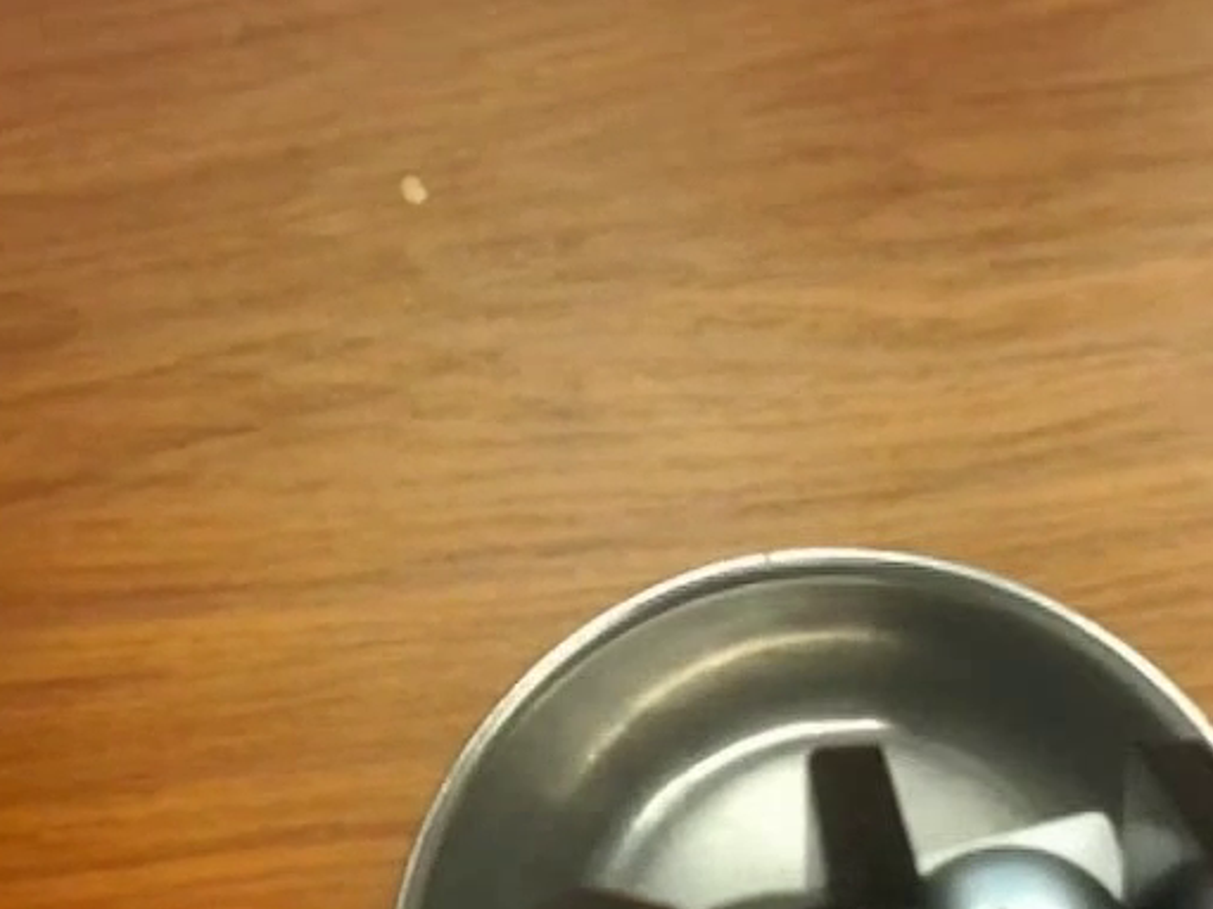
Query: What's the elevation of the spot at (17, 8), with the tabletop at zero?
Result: 0 millimetres
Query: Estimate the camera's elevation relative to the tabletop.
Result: 283 millimetres
